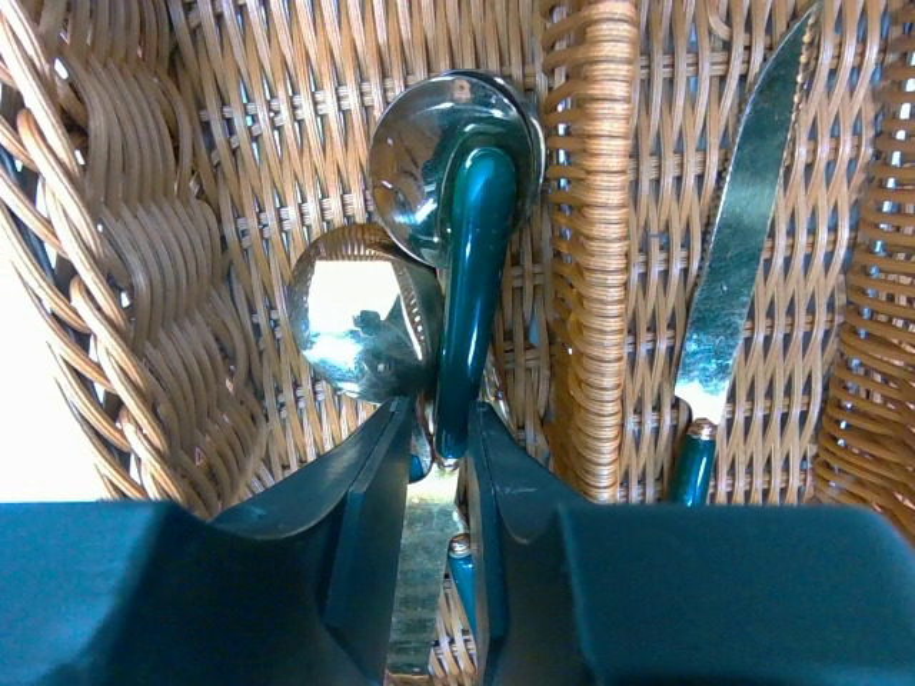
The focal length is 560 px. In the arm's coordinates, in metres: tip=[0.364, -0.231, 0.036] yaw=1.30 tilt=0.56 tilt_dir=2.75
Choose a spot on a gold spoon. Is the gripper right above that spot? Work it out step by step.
Gold spoon: pixel (413, 155)
Where the gripper would land: (434, 410)
Gap right in the image ≈ -0.004 m
Gap up in the image ≈ 0.064 m
Image right, in the arm's axes = (cos(yaw), sin(yaw)) = (cos(1.30), sin(1.30)) = (0.267, 0.964)
Image up, in the arm's axes = (-sin(yaw), cos(yaw)) = (-0.964, 0.267)
Move = gap right * image right + gap up * image up = -0.004 * (0.267, 0.964) + 0.064 * (-0.964, 0.267) = (-0.063, 0.013) m
Target = tip + move = (0.364, -0.231) + (-0.063, 0.013) = (0.301, -0.218) m
Length of the move = sqrt((-0.063)^2 + 0.013^2) = 0.064 m
Lined up (within 0.02 m)? 0.064 >= 0.02, so no
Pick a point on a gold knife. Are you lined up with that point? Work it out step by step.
Gold knife: pixel (744, 227)
Where the gripper would land: (434, 410)
Gap right in the image ≈ 0.084 m
Gap up in the image ≈ 0.046 m
Image right, in the arm's axes = (cos(yaw), sin(yaw)) = (cos(1.30), sin(1.30)) = (0.267, 0.964)
Image up, in the arm's axes = (-sin(yaw), cos(yaw)) = (-0.964, 0.267)
Move = gap right * image right + gap up * image up = 0.084 * (0.267, 0.964) + 0.046 * (-0.964, 0.267) = (-0.022, 0.093) m
Target = tip + move = (0.364, -0.231) + (-0.022, 0.093) = (0.342, -0.138) m
Length of the move = sqrt((-0.022)^2 + 0.093^2) = 0.096 m
Lined up (within 0.02 m)? 0.096 >= 0.02, so no
